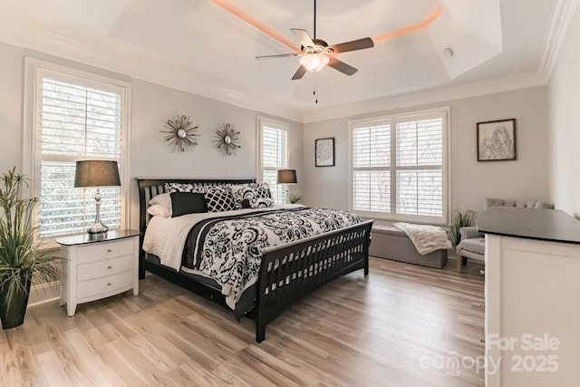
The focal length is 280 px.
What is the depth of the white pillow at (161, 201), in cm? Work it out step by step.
Edge pixels: (148, 202), (171, 205)
Physical span ≈ 28.8 cm
Span in pixels = sqrt((171 - 148)^2 + (205 - 202)^2) = 23 px
Depth = focal length * physical span / span in pixels = 280 * 28.8 / 23 = 350.6 cm
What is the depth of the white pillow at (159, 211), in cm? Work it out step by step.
Edge pixels: (147, 209), (171, 212)
Physical span ≈ 30.5 cm
Span in pixels = sqrt((171 - 147)^2 + (212 - 209)^2) = 24 px
Depth = focal length * physical span / span in pixels = 280 * 30.5 / 24 = 355.8 cm
